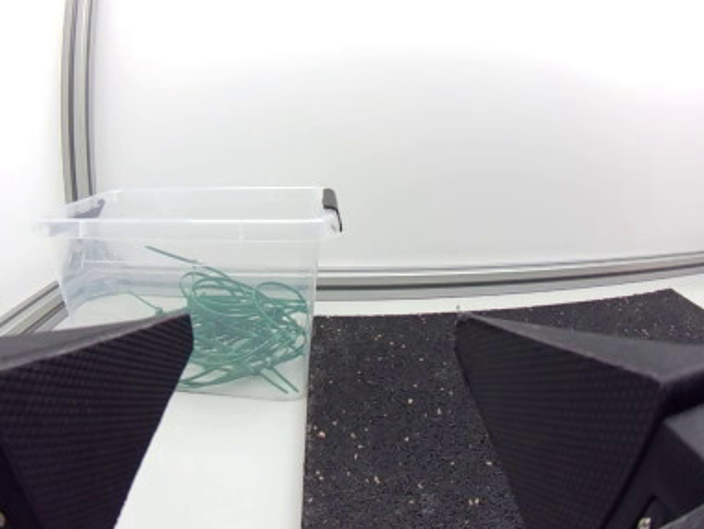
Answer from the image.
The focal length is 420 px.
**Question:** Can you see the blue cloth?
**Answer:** No.

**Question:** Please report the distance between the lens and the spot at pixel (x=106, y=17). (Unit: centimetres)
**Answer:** About 49.2 centimeters.

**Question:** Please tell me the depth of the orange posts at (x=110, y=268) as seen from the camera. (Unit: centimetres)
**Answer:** No orange posts in this image.

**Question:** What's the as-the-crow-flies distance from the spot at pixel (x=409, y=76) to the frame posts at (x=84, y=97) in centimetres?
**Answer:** About 49.6 centimeters.

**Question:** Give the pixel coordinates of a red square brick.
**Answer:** Not visible.

